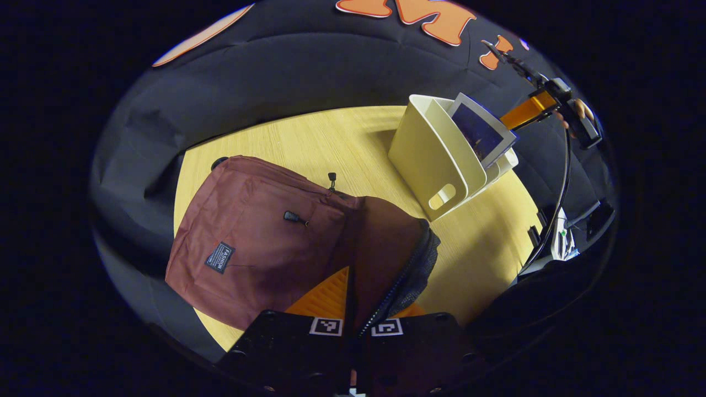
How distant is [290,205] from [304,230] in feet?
0.155

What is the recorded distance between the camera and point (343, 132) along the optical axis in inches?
17.94

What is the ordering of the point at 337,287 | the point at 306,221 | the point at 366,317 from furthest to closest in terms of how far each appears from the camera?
the point at 306,221, the point at 337,287, the point at 366,317

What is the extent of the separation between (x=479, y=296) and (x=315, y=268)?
0.413m

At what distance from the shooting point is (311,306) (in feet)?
0.273

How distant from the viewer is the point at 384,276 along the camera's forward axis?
0.101 meters

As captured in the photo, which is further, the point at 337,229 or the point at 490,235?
the point at 490,235

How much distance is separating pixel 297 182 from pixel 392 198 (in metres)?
0.217

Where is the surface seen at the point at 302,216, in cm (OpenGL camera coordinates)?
(-7.3, -2.6, -25.4)

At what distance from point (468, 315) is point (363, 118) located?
691 mm

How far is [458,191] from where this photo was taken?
0.272 m

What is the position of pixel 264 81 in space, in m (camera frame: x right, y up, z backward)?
(-0.174, 0.270, -0.239)

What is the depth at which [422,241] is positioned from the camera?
11.1 cm

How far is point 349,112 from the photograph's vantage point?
49.4cm

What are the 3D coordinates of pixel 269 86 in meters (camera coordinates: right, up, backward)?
(-0.170, 0.268, -0.260)

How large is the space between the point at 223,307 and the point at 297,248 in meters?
0.154

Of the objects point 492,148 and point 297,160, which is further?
point 297,160

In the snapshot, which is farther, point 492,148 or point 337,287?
point 492,148

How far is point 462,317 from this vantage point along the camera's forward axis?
10.43 inches

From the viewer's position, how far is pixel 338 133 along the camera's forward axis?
45.1 centimetres

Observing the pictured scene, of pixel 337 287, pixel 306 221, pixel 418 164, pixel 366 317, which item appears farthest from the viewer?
pixel 418 164

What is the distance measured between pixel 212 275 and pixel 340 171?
0.345 metres

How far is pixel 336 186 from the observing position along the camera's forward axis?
377mm
